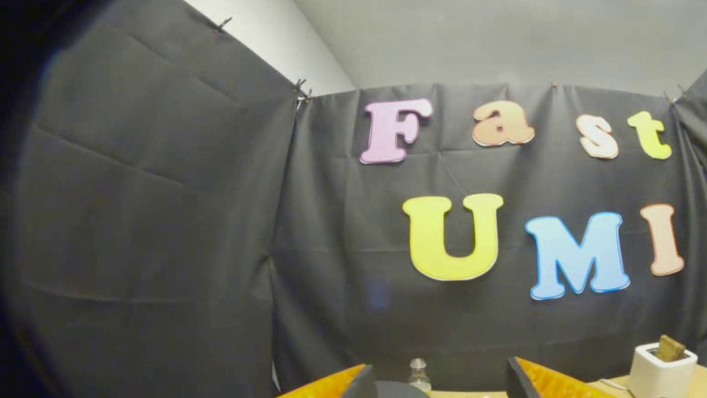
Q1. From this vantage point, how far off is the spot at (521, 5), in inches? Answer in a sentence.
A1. The spot at (521, 5) sits 59.2 inches from the camera.

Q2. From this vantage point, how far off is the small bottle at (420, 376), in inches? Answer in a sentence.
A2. The small bottle at (420, 376) sits 25.0 inches from the camera.

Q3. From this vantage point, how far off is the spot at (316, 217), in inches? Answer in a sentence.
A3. The spot at (316, 217) sits 45.1 inches from the camera.

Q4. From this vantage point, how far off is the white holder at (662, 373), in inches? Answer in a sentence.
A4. The white holder at (662, 373) sits 9.0 inches from the camera.

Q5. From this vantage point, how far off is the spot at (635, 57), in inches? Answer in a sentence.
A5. The spot at (635, 57) sits 52.9 inches from the camera.

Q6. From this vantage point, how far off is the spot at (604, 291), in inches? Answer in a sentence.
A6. The spot at (604, 291) sits 25.3 inches from the camera.

